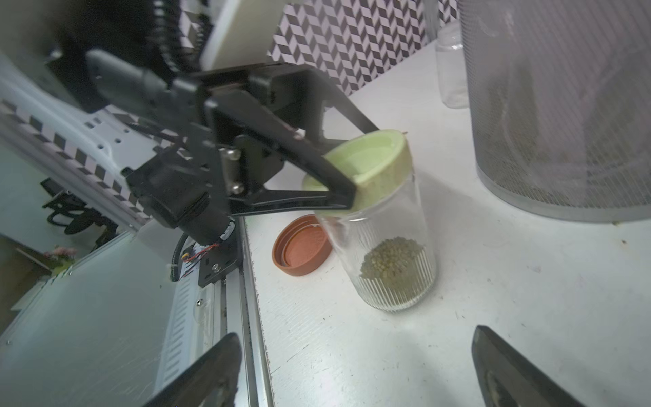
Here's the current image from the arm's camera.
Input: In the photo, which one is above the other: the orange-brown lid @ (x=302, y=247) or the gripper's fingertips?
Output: The orange-brown lid @ (x=302, y=247).
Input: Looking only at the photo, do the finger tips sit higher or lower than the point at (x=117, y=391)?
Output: Higher.
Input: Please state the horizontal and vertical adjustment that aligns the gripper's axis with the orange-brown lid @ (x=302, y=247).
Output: 40 mm to the left, 82 mm down.
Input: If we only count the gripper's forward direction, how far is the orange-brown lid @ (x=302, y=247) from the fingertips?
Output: 176 mm.
